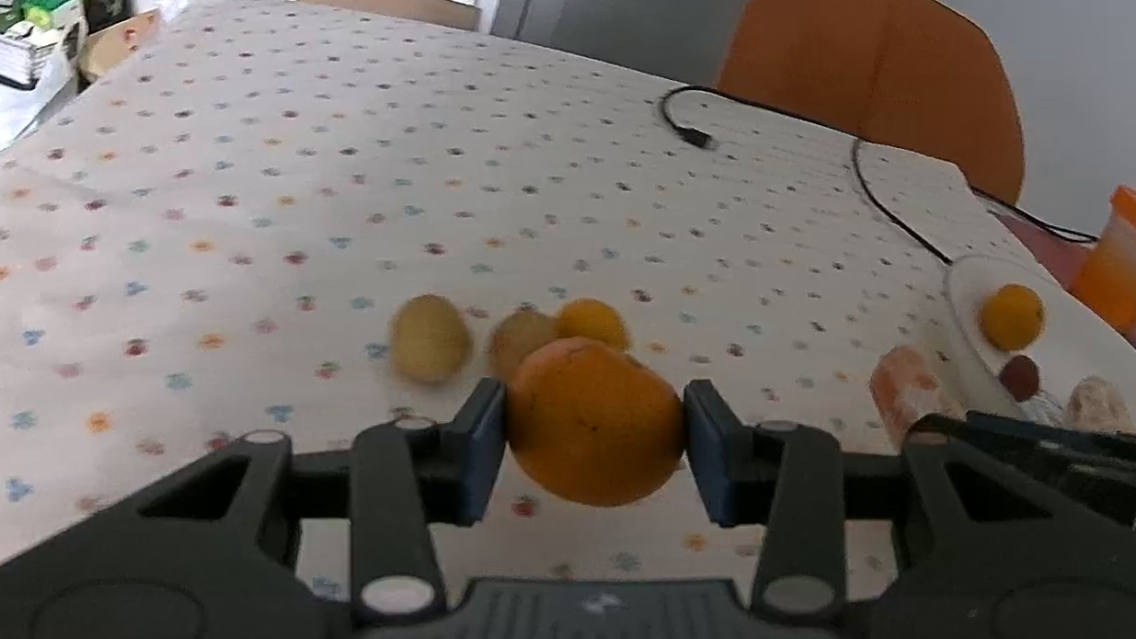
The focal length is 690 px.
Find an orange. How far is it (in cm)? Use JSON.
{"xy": [594, 425], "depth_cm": 13.1}
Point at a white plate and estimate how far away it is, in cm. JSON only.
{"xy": [1074, 347], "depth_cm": 35.7}
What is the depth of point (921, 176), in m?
0.573
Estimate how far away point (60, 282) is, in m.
0.177
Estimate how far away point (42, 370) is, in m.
0.149
